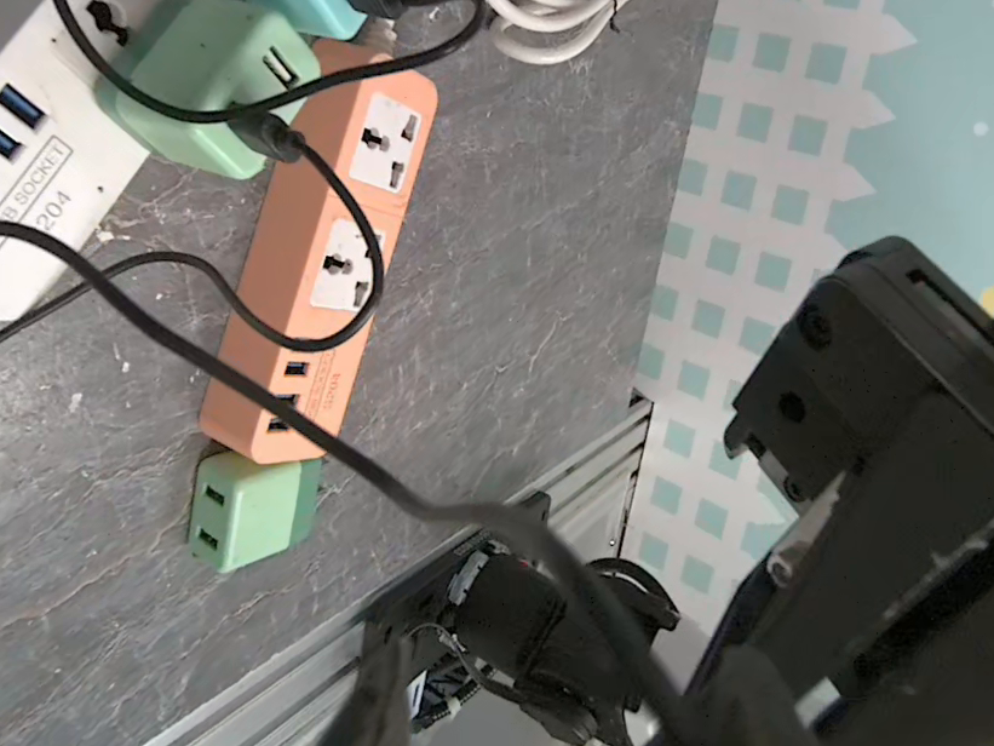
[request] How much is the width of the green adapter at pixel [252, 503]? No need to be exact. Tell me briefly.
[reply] In reality, the green adapter at pixel [252, 503] is 5 centimeters wide.
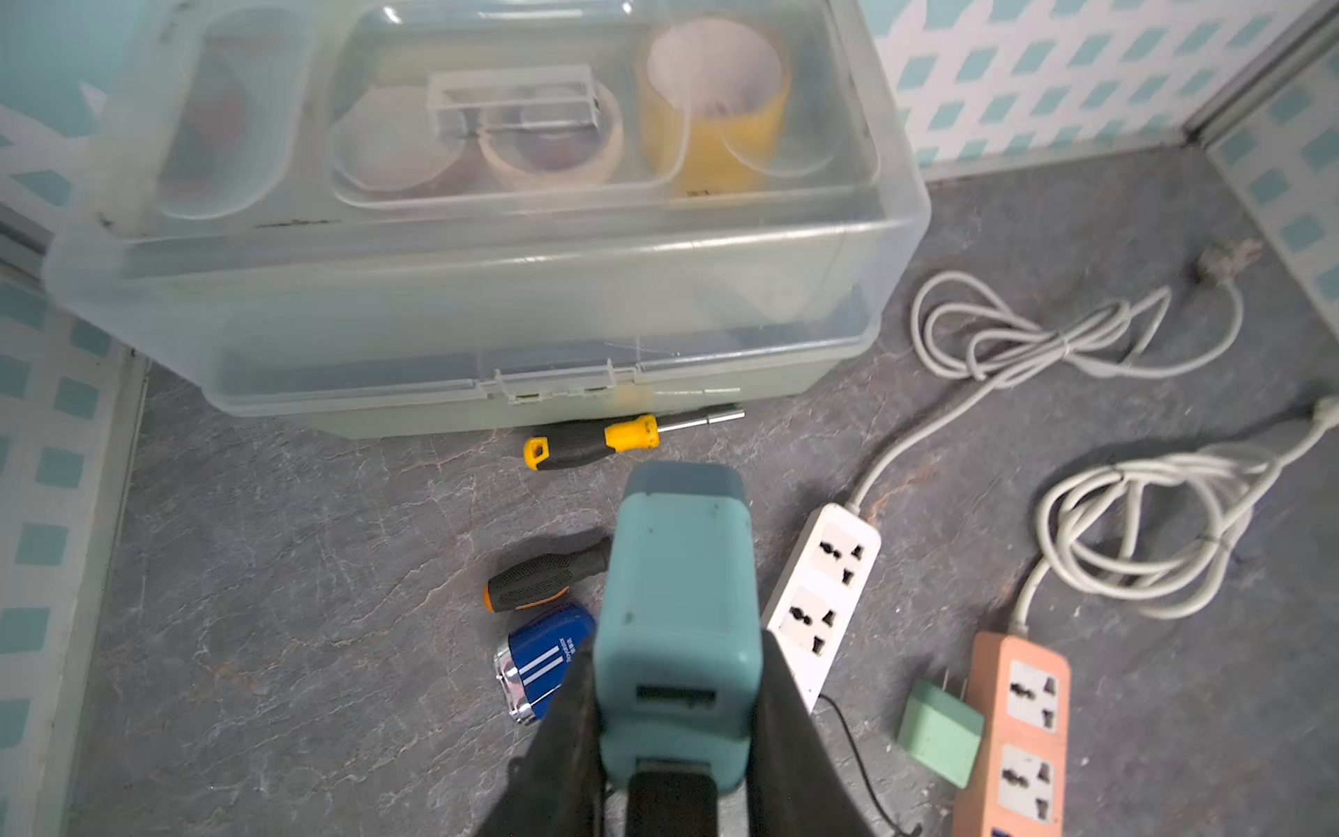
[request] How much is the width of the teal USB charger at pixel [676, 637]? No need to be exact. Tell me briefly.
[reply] In reality, the teal USB charger at pixel [676, 637] is 3 centimeters wide.
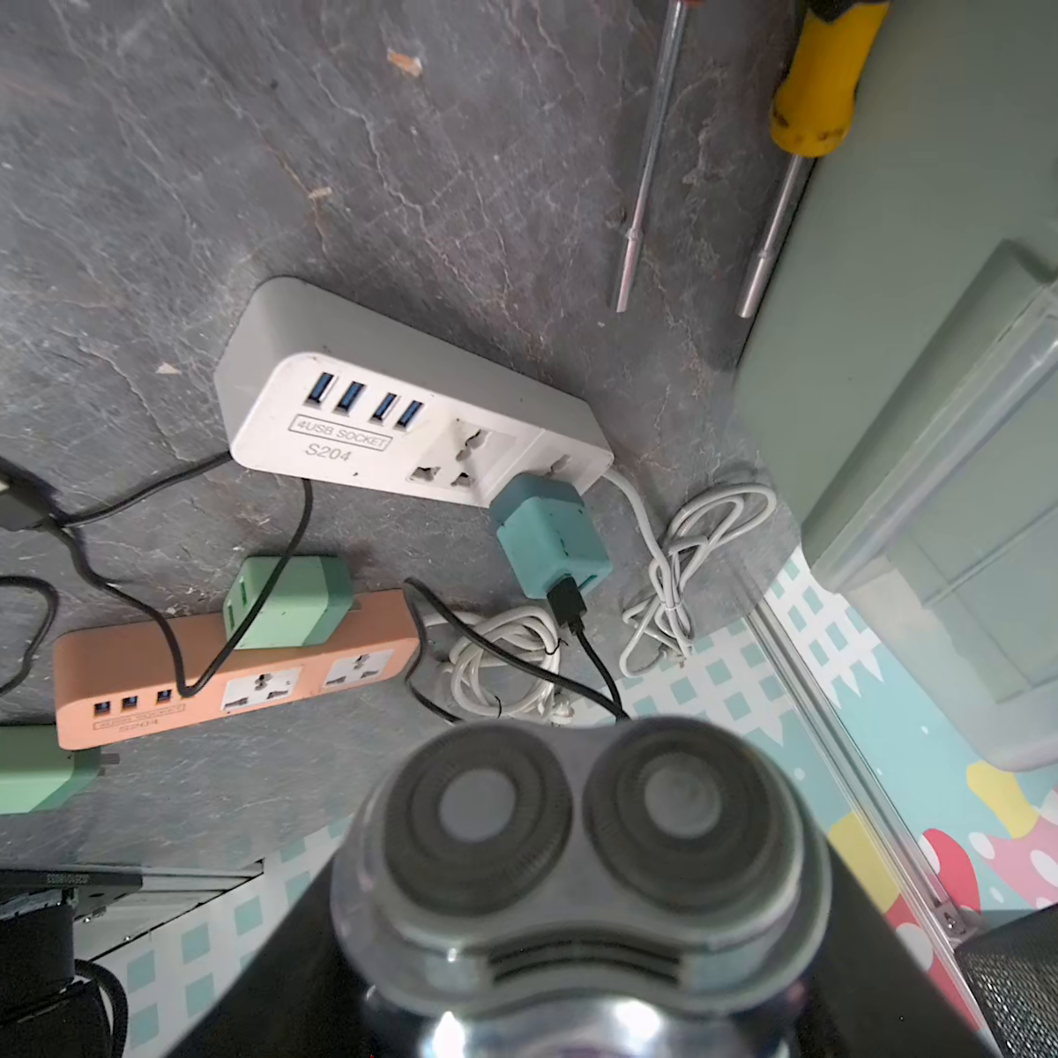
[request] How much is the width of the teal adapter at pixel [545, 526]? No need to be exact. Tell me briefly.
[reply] In reality, the teal adapter at pixel [545, 526] is 4 centimeters wide.
